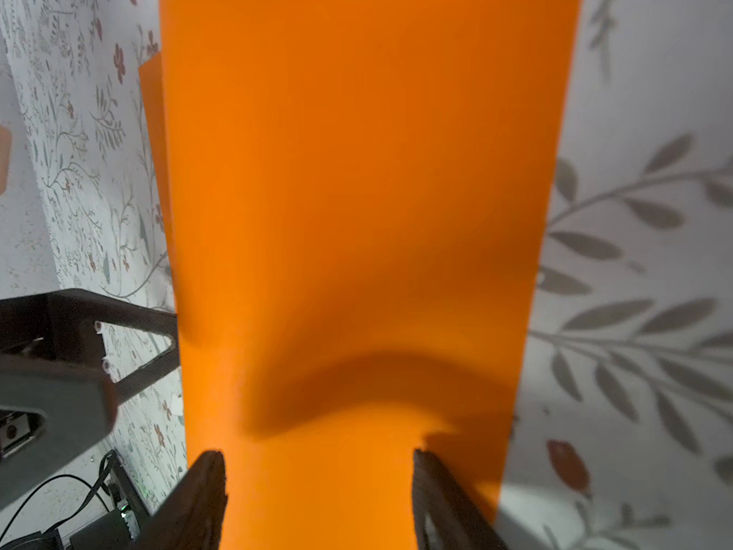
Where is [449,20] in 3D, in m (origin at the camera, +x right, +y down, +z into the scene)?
(0.015, -0.044, 0.069)

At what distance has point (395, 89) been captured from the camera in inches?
3.01

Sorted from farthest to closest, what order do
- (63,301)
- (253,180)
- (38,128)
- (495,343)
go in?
(38,128), (63,301), (253,180), (495,343)

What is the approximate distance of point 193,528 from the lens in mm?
70

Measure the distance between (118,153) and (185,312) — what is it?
119mm

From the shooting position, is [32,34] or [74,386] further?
[32,34]

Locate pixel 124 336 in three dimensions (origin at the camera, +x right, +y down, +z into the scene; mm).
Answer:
(-205, 49, 283)

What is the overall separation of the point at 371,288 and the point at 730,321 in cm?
6.1

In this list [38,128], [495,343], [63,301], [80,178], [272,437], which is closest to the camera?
[495,343]

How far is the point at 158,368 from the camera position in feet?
0.55

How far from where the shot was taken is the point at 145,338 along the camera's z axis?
9.58 inches

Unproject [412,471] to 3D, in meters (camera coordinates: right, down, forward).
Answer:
(0.012, 0.050, 0.102)

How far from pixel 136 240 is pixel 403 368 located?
200 mm

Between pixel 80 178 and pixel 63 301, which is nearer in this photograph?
pixel 63 301

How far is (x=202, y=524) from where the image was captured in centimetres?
7.6

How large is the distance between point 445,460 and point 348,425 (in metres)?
0.03

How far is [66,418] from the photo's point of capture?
0.09 m

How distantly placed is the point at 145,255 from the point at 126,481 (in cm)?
33.2

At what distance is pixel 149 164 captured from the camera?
175mm

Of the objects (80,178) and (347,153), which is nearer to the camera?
(347,153)

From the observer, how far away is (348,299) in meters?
0.10

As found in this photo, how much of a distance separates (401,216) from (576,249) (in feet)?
0.11

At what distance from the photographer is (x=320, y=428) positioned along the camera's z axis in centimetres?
12.0
